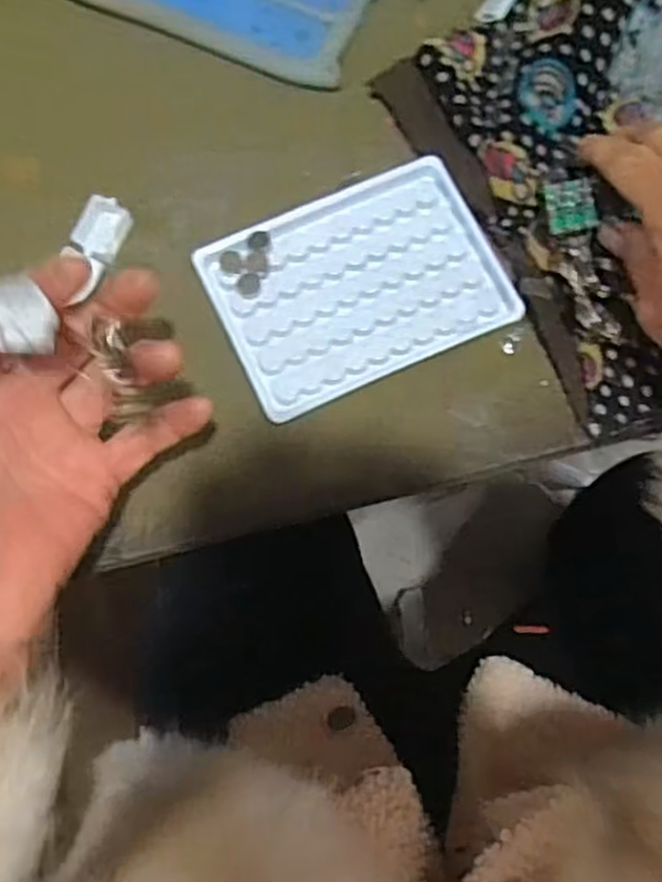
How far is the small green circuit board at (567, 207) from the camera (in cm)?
35.4
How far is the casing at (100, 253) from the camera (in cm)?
36.2
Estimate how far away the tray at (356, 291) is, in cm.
36.0
